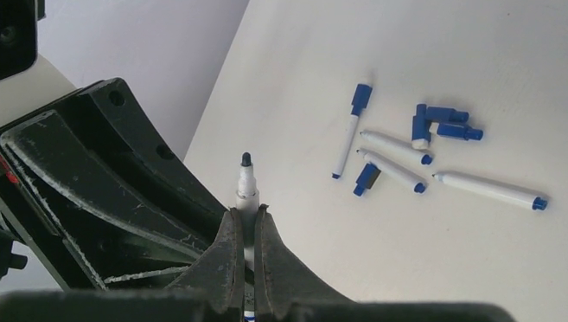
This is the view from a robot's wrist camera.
Between the spot at x=481, y=17 and the spot at x=76, y=72, what's closest to the camera? Reply in plain English.
Looks like the spot at x=481, y=17.
From this vantage point, how far off is the spot at x=455, y=62? Reply in plain English.
Around 349 mm.
What's the depth of the spot at x=372, y=150 in this frame? Reply in plain English.
It's about 392 mm away.
the depth at the spot at x=473, y=21? Reply in plain English.
That's 347 mm.
the depth at the spot at x=448, y=291? Reply in plain English.
304 mm from the camera.
